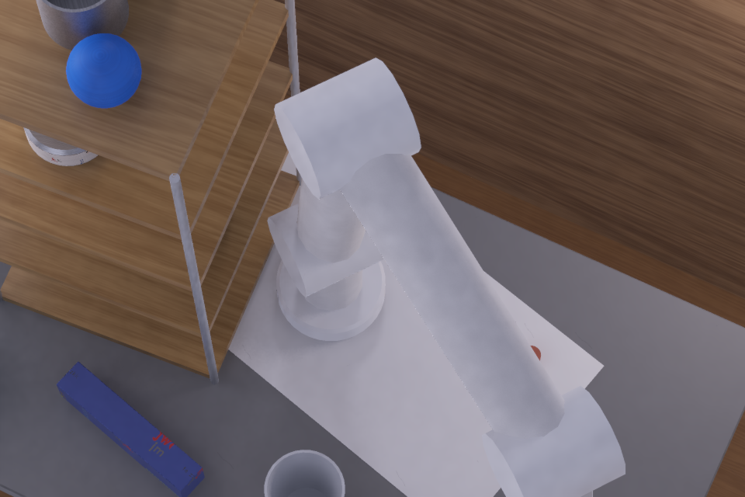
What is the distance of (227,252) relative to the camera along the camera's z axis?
8.264ft

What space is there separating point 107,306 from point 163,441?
0.19m

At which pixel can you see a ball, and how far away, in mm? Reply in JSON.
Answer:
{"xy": [103, 71], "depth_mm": 2029}

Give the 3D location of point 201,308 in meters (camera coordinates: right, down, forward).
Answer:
(-0.176, 0.062, 2.388)

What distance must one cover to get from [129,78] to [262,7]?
0.28 metres

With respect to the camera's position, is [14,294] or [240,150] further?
[14,294]

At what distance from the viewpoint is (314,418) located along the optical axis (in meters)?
2.62

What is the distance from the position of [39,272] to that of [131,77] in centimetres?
52.0

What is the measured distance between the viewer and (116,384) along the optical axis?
2.64 m

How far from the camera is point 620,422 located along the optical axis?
2.63 meters

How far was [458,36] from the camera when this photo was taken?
3.11 meters

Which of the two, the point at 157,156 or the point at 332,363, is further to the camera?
the point at 332,363

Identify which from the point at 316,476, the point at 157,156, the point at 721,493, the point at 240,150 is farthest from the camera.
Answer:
the point at 721,493

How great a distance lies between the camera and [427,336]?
2.66 metres

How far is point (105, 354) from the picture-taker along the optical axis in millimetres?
2650

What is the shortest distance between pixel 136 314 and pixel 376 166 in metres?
0.64

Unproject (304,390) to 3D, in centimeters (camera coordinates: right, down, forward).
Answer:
(-7.7, 16.2, 263.6)

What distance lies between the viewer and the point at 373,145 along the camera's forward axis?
209.1 cm
